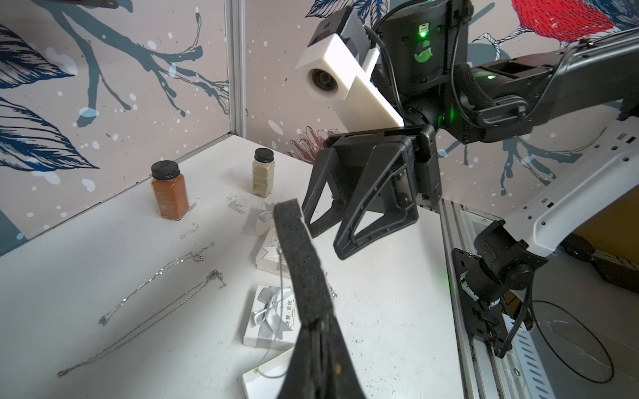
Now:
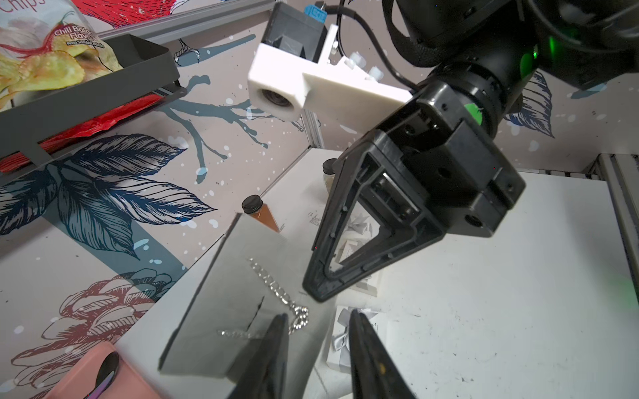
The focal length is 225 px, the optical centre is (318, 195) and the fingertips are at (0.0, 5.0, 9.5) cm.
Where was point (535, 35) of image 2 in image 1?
[444, 106]
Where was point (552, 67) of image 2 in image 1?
[449, 127]
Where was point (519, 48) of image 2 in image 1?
[438, 110]
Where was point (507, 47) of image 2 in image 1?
[433, 108]
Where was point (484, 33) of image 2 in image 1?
[423, 95]
